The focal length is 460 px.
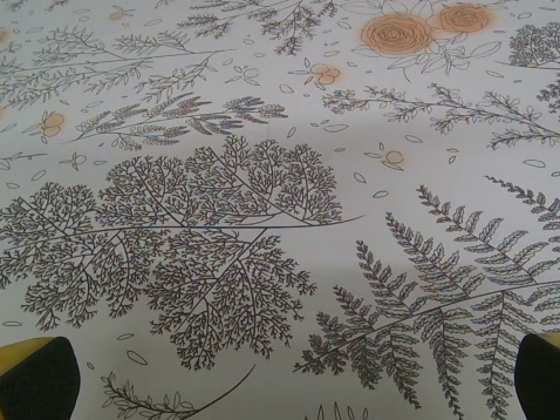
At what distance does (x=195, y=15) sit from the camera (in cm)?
28.5

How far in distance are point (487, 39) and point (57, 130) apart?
0.770ft

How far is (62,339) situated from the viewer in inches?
3.59

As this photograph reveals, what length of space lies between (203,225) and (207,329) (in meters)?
0.045

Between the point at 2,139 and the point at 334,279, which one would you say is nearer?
the point at 334,279

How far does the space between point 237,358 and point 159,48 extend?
0.192m

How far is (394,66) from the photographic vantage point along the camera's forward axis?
0.237 m

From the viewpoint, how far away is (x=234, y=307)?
169mm

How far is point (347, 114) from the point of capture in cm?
22.0

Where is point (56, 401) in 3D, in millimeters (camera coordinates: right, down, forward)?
(-43, 37, 89)

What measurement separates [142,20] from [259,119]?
127mm

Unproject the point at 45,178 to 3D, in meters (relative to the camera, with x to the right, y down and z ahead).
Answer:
(-0.111, -0.015, 0.216)

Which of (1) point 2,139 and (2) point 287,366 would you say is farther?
(1) point 2,139

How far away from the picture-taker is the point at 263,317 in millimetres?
166

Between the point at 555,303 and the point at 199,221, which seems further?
the point at 199,221

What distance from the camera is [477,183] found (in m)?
0.189

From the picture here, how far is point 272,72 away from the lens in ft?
0.802

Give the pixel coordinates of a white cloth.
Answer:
(260,201)
